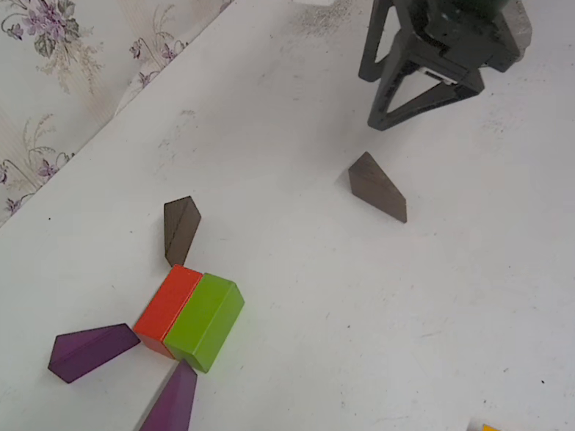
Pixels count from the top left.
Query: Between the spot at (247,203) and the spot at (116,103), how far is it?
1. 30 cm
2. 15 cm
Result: 1. 30 cm
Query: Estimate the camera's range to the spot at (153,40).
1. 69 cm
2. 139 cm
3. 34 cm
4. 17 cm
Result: 1. 69 cm
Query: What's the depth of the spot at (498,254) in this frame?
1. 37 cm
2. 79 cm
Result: 1. 37 cm
